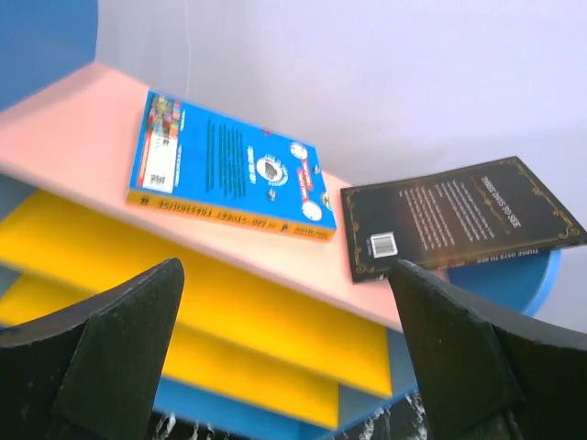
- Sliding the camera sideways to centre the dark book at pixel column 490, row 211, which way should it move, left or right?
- right
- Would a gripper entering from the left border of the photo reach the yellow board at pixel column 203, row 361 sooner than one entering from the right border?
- yes
